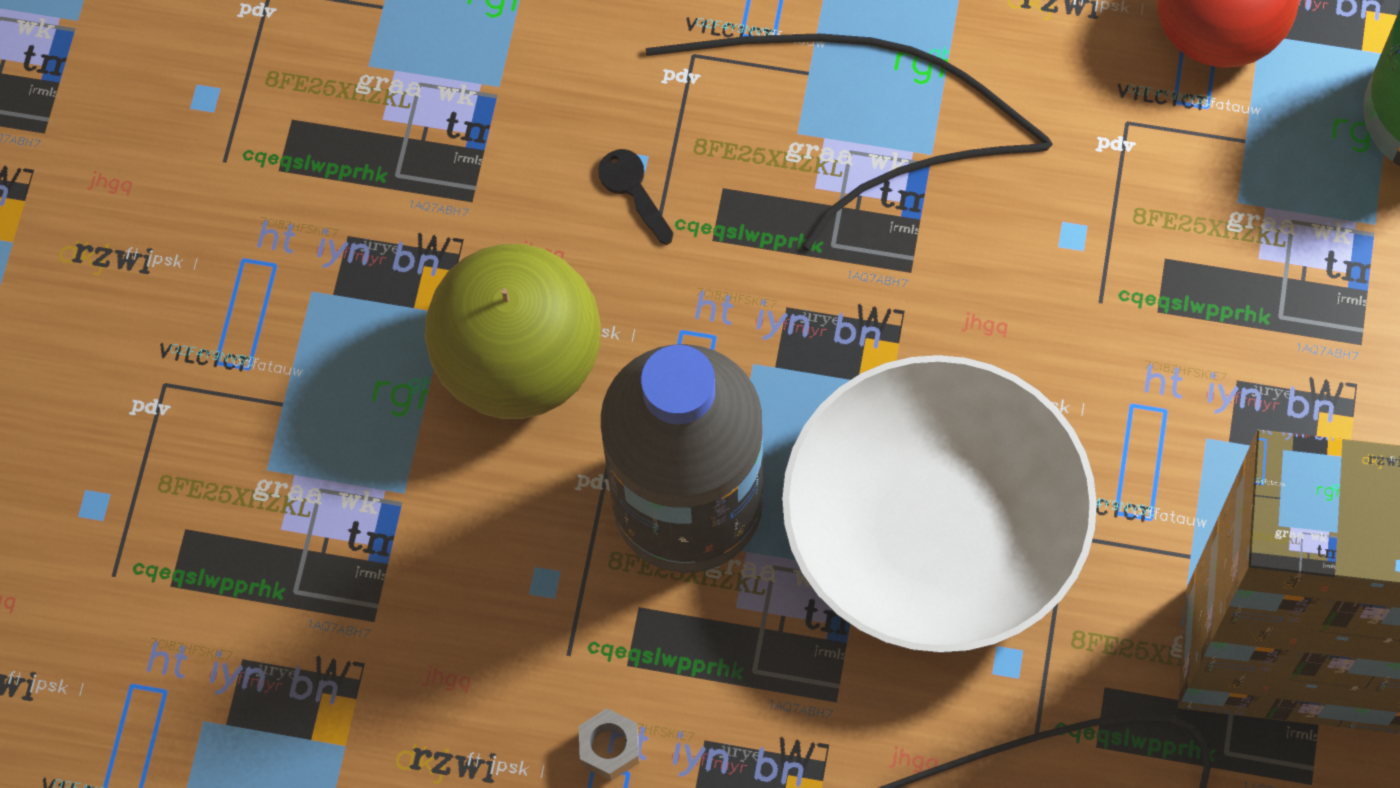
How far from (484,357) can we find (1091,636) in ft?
0.981

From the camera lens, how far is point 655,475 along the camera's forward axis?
1229mm

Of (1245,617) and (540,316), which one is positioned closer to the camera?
(1245,617)

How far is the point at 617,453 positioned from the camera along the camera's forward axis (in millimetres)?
1236

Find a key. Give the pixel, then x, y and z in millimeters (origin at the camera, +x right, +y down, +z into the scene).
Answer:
(630, 183), at (-33, -100, 1399)

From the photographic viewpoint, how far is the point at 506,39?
1432mm

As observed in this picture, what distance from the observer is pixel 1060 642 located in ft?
4.321

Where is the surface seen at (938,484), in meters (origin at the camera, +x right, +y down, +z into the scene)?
(0.109, 0.041, 1.341)

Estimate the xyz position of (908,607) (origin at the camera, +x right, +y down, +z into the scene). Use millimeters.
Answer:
(93, 96, 1317)

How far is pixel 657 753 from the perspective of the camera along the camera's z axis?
1.303m

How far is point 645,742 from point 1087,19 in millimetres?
418

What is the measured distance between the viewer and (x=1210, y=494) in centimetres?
134.1

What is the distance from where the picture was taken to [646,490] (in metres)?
1.236

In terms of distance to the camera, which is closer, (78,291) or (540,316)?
(540,316)

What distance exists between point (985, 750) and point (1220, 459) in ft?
0.581

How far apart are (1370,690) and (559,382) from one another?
1.236ft

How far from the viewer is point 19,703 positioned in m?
1.317

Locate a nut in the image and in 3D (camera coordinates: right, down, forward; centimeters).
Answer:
(603, 725), at (-4.3, 14.6, 129.7)
